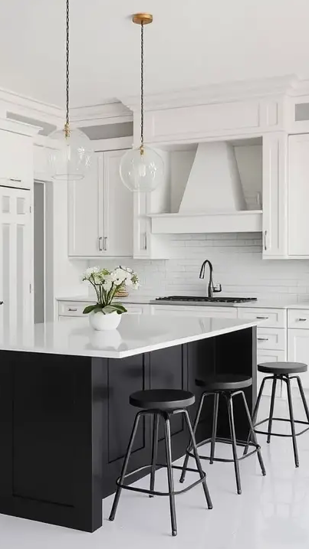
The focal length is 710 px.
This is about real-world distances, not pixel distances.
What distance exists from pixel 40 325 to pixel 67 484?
120cm

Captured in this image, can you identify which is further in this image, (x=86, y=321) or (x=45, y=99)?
(x=45, y=99)

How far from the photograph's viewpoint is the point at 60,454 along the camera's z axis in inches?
134

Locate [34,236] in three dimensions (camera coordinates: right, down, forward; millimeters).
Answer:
(-1286, -411, 7706)

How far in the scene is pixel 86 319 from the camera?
16.3ft

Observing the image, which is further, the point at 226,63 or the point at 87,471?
the point at 226,63

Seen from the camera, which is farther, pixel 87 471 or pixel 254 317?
pixel 254 317

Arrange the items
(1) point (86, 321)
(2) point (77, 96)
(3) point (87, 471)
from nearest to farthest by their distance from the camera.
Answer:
(3) point (87, 471) → (1) point (86, 321) → (2) point (77, 96)

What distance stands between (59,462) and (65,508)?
0.22 metres

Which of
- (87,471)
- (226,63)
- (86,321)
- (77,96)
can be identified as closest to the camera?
(87,471)

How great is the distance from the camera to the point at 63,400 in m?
3.41

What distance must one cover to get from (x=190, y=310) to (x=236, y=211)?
104 cm

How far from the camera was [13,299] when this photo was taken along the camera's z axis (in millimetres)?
6879

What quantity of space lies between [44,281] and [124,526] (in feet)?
15.1

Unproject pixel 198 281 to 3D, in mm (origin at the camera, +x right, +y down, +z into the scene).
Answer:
(470, 74, 7554)

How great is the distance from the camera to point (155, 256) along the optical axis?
737 cm

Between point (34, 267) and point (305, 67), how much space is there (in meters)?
3.40

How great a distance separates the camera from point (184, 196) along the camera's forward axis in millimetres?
7124

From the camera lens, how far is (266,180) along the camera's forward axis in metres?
6.67

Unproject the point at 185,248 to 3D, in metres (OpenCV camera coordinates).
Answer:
(0.33, -0.28, 7.61)

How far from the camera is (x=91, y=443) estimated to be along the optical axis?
3322 mm

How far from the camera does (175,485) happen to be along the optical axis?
408 centimetres

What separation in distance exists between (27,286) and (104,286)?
3321mm
